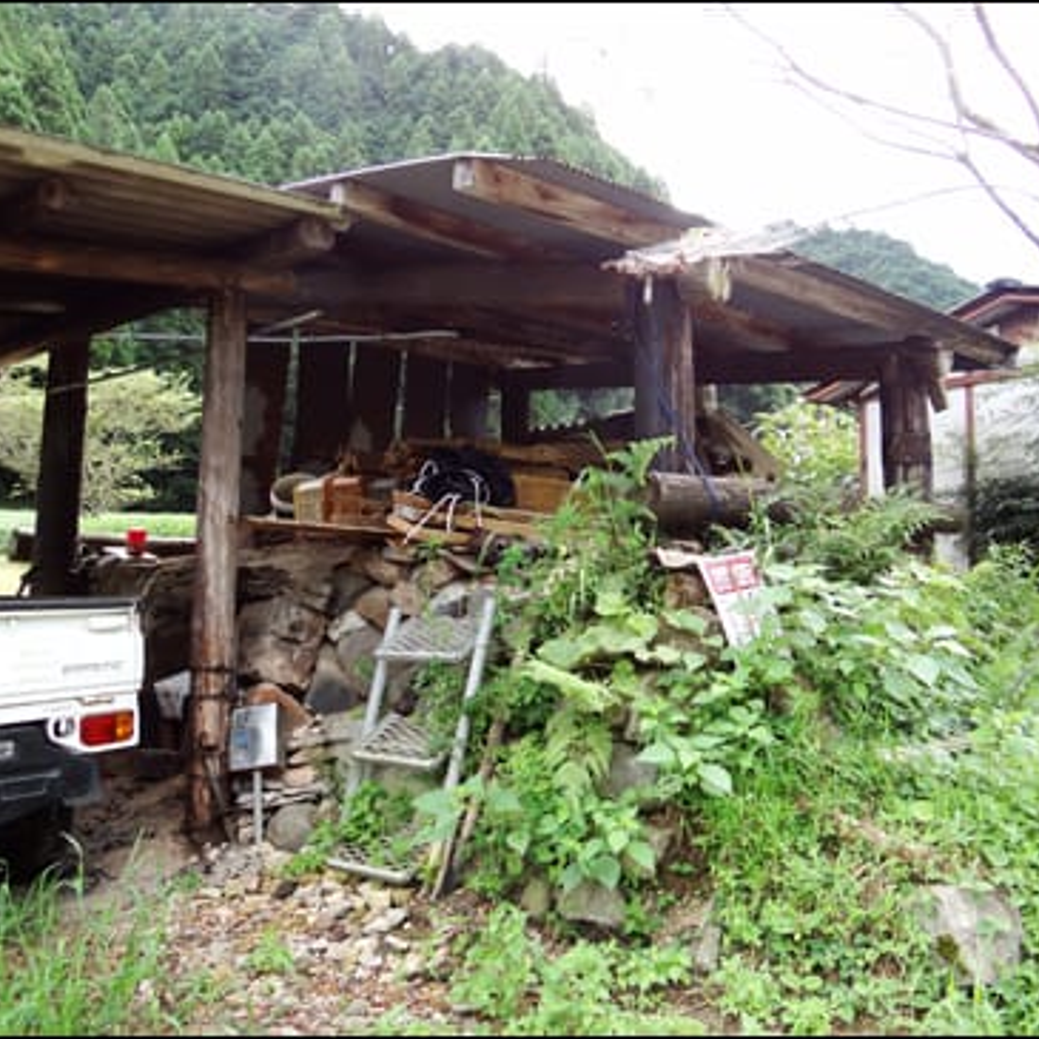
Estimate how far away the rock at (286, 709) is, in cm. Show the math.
Edges: (250, 688), (310, 725)
Actual span ≈ 35.3 cm
Span in the image = √((310 - 250)² + (725 - 688)²) = 70 px
Focal length ≈ 900 px
Distance from the camera = focal length × actual span / span in the image = 900 × 35.3 / 70 = 453.9 cm
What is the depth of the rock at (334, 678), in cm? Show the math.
Edges: (331, 646), (331, 714)
Actual span ≈ 35.3 cm
Span in the image = 714 - 646 = 68 px
Distance from the camera = focal length × actual span / span in the image = 900 × 35.3 / 68 = 467.2 cm
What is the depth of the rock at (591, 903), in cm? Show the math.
Edges: (557, 896), (626, 915)
Actual span ≈ 24.3 cm
Span in the image = √((626 - 557)² + (915 - 896)²) = 72 px
Distance from the camera = focal length × actual span / span in the image = 900 × 24.3 / 72 = 303.8 cm
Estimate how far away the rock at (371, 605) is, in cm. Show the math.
Edges: (354, 602), (386, 624)
Actual span ≈ 21.4 cm
Span in the image = √((386 - 354)² + (624 - 602)²) = 39 px
Distance from the camera = focal length × actual span / span in the image = 900 × 21.4 / 39 = 493.8 cm
